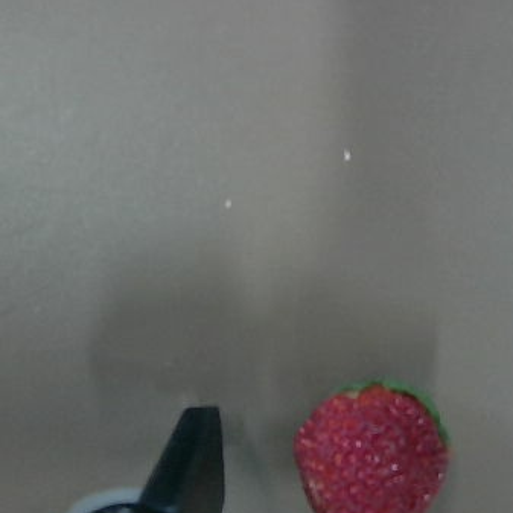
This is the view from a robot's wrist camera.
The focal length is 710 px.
L/R offset to the dark-red strawberry @ x=373, y=448: 0.3in to the left.
